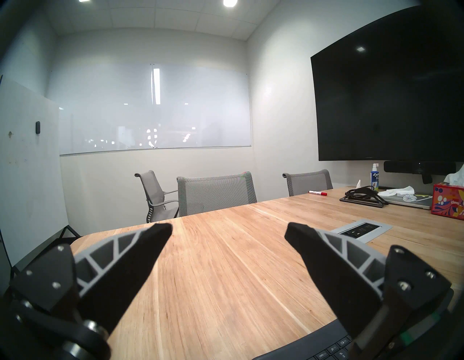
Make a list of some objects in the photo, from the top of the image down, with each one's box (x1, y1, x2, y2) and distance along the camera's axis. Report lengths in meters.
1. whiteboard: [48, 63, 251, 154], 2.078 m
2. blue spray bottle: [371, 163, 379, 191], 1.018 m
3. gray mesh chair: [282, 169, 333, 196], 1.223 m
4. gray mesh chair: [134, 170, 179, 223], 1.539 m
5. gray mesh chair: [177, 171, 257, 216], 0.975 m
6. white crumpled tissue: [378, 186, 414, 197], 0.777 m

